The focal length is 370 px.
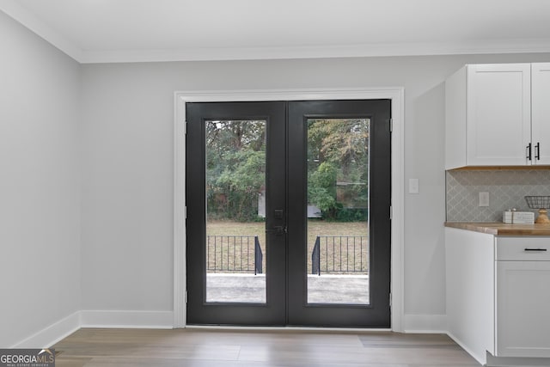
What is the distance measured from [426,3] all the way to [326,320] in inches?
101

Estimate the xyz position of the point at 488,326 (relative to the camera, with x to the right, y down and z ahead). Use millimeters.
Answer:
(1444, 964, 2512)

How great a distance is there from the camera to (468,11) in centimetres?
258

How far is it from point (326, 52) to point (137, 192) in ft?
6.75

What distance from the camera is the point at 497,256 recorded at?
2.44 metres

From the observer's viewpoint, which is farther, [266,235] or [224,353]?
[266,235]

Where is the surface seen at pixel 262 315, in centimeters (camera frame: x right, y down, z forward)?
(-11, 115, 324)

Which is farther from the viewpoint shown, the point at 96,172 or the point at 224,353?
the point at 96,172

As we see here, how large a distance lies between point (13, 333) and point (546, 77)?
419 cm

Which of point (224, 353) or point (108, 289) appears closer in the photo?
point (224, 353)

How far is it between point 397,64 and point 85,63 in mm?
2748

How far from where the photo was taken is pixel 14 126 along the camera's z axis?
252cm

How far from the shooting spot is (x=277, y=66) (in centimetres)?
325

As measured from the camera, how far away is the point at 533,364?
2520mm

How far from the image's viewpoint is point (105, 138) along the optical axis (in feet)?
10.8

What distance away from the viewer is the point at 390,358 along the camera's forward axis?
2654mm

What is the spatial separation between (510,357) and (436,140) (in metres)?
1.70

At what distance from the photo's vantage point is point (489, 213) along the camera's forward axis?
3.12 metres

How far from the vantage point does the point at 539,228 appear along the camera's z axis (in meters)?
2.53

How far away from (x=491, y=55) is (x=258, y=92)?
200cm

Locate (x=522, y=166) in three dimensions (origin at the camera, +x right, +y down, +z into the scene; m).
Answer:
(1.88, -0.13, 2.81)
